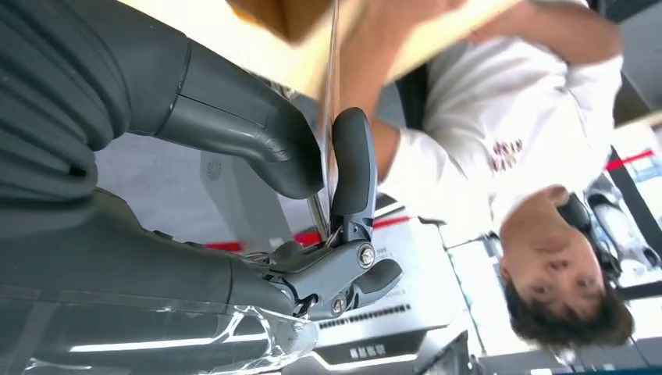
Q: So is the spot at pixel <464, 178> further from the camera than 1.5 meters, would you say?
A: No
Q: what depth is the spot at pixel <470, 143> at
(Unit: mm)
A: 756 millimeters
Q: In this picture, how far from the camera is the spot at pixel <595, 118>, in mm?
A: 777 millimeters
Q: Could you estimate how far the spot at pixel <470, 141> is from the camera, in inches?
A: 29.8 inches
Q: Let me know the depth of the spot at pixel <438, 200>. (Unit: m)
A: 0.757 meters
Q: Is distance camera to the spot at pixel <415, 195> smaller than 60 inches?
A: Yes
